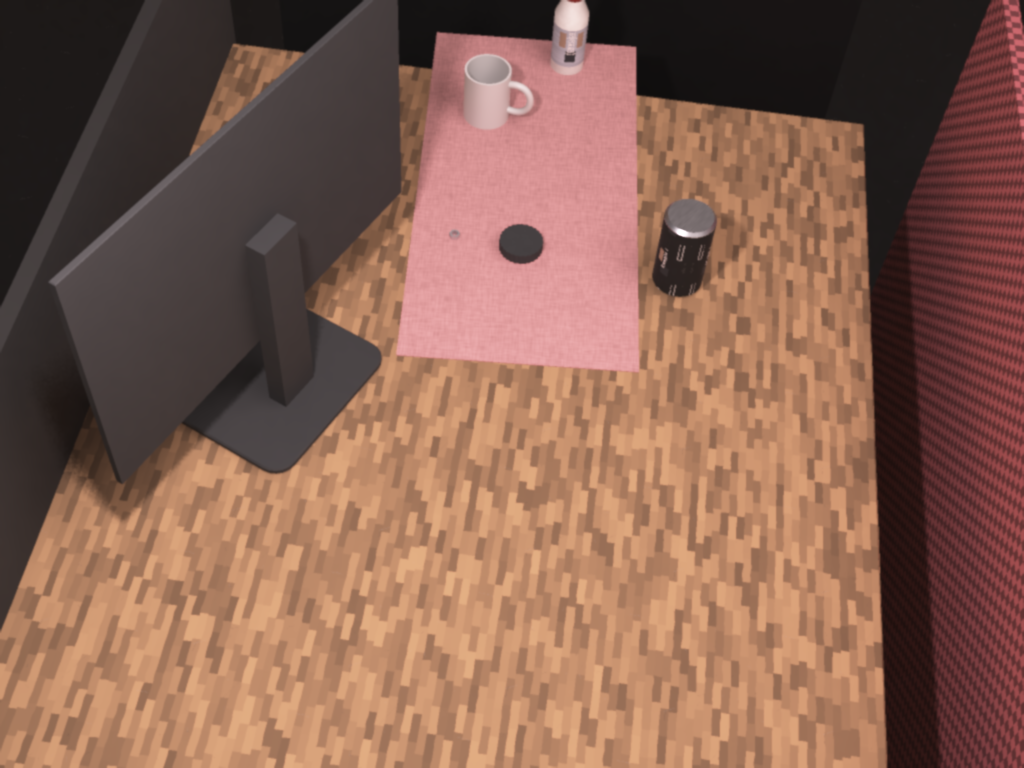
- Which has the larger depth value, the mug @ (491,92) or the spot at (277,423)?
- As for the mug @ (491,92) and the spot at (277,423), the farther away is the mug @ (491,92).
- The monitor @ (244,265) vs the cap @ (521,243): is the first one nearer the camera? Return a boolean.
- true
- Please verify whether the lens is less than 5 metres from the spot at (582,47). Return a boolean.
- true
